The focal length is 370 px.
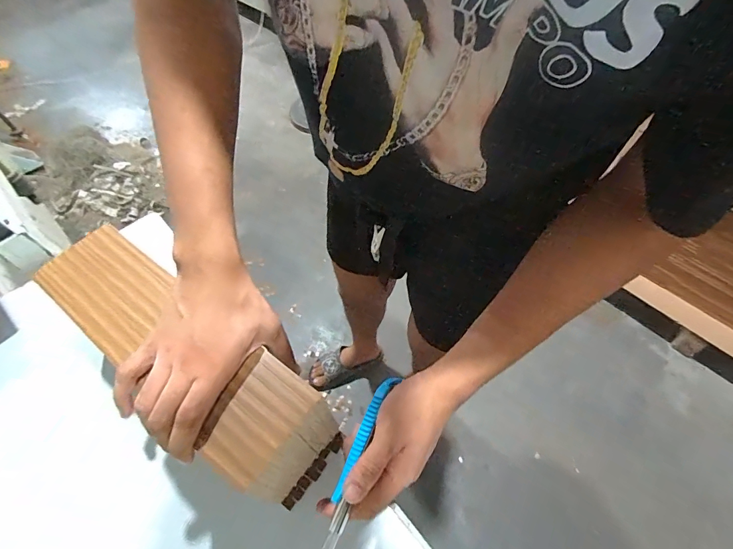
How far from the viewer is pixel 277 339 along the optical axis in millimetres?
366

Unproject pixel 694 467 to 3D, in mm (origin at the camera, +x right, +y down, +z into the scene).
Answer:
(1180, 696, 1346)

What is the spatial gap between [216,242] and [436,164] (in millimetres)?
206

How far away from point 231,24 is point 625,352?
1641mm

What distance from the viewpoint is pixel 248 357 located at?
1.141 ft

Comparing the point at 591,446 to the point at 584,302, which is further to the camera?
the point at 591,446

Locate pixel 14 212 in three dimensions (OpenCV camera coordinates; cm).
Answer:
(-54.7, -9.6, 58.2)

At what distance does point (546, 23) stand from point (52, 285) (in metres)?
0.510

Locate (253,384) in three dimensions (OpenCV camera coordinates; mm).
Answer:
(-103, 101, 342)

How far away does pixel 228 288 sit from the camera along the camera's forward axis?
0.339 m

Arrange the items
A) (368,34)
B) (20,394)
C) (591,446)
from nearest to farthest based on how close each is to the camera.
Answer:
(368,34) → (20,394) → (591,446)

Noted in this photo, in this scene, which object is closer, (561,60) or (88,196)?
(561,60)

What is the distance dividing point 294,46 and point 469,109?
15.9 cm

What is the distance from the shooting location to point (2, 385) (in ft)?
1.684

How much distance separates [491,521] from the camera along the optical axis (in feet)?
3.763

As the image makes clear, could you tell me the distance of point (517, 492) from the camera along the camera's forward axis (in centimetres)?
122.3

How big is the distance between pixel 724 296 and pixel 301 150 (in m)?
2.015

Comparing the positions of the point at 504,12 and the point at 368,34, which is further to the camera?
the point at 368,34

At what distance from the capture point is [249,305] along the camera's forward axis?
0.345m

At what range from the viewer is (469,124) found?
26.9cm

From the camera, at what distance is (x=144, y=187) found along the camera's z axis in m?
1.919

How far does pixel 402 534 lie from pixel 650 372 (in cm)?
146.4

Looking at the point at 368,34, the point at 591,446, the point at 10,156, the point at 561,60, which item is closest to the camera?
the point at 561,60
